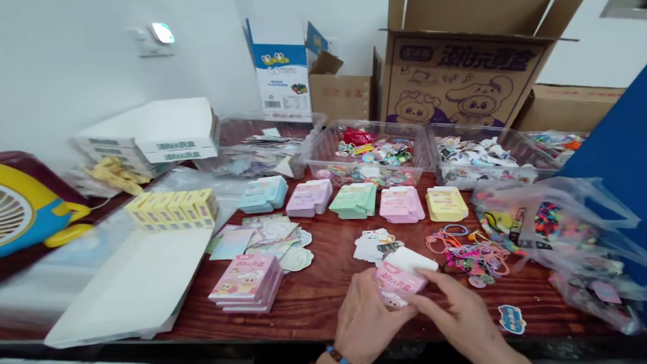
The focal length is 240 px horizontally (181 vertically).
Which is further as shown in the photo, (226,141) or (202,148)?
(226,141)

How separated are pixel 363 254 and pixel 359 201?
0.563ft

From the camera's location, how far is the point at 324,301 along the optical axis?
398 millimetres

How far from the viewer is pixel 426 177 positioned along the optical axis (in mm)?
771

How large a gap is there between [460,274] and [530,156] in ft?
2.044

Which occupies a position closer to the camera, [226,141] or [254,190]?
[254,190]

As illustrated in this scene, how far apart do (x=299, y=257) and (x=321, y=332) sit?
17.5 centimetres

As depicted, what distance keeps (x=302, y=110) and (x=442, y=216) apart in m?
0.919

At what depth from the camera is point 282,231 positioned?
1.845 feet

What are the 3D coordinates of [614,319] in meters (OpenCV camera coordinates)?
(0.440, 0.277, 0.260)

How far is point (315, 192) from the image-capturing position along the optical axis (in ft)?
2.069

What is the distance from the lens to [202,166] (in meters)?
0.809

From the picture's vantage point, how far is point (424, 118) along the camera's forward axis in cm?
101.4

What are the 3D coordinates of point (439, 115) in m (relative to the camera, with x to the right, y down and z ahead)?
(0.487, -0.371, 0.976)

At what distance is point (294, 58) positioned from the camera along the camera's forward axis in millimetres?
1103

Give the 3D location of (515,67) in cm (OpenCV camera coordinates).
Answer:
(64.8, -51.8, 75.7)

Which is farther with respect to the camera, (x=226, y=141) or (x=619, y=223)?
(x=226, y=141)

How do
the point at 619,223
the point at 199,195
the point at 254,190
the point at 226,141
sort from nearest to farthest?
the point at 619,223 → the point at 199,195 → the point at 254,190 → the point at 226,141

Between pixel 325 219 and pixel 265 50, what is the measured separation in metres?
0.993

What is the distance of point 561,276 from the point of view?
1.144ft

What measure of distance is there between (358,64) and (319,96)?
0.414 m

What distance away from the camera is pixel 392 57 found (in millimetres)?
896

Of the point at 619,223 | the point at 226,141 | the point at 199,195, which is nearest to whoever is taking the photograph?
the point at 619,223
